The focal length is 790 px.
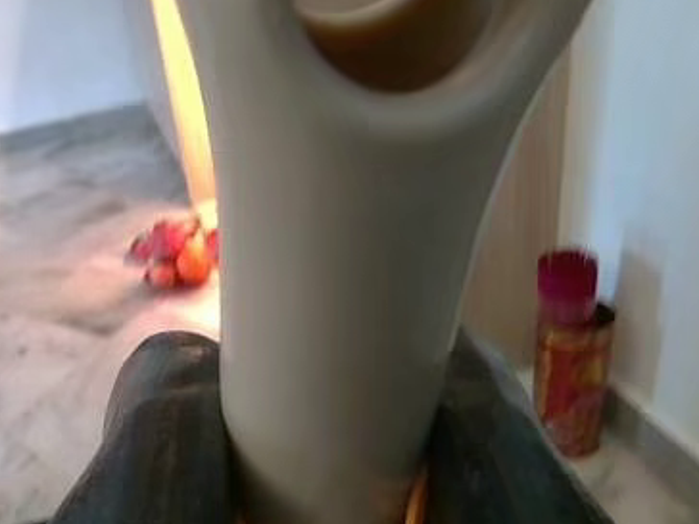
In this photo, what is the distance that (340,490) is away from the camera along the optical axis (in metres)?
0.071

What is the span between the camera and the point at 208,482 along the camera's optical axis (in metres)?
0.065

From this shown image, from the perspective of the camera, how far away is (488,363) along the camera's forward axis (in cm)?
8.6

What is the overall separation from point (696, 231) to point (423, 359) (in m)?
1.027

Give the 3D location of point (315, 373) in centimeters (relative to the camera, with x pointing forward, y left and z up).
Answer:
(6.5, 0.3, -0.9)

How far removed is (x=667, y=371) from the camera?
3.647 feet

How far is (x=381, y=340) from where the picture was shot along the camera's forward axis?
6.4cm

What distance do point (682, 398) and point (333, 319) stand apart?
1136mm

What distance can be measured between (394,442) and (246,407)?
0.014 meters

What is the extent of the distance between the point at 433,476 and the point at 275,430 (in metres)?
0.017

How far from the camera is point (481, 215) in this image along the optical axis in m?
0.067

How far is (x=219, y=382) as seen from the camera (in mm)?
74

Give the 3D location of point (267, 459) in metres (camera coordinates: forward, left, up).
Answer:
(0.070, 0.007, -0.018)

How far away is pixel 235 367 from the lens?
0.069 meters

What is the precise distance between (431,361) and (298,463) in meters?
0.015

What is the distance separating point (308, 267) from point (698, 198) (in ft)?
3.358

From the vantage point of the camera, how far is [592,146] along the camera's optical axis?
116.5 cm

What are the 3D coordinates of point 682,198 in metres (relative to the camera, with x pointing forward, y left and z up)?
(1.017, -0.400, 0.075)
